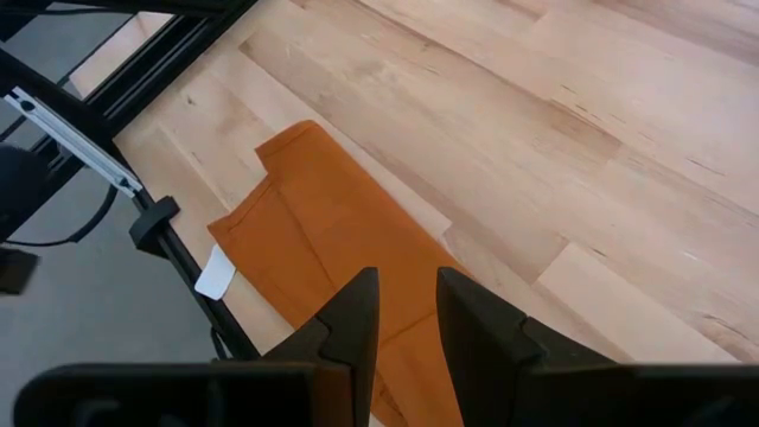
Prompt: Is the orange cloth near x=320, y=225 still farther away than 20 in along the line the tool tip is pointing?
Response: no

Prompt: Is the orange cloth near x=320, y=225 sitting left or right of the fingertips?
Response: left

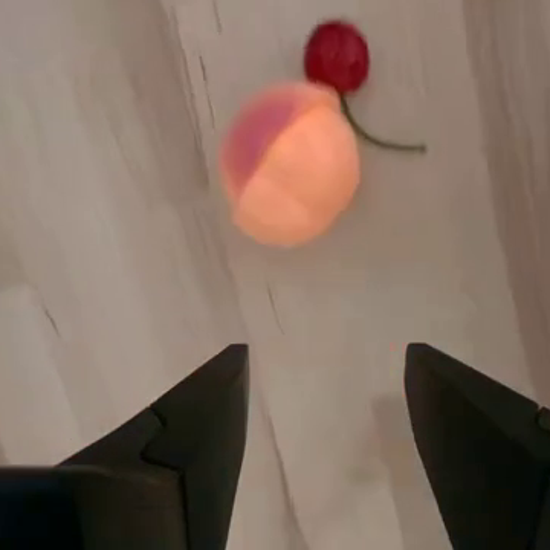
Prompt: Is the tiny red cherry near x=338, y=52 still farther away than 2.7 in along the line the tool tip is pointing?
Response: yes

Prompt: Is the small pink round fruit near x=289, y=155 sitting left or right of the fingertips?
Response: left

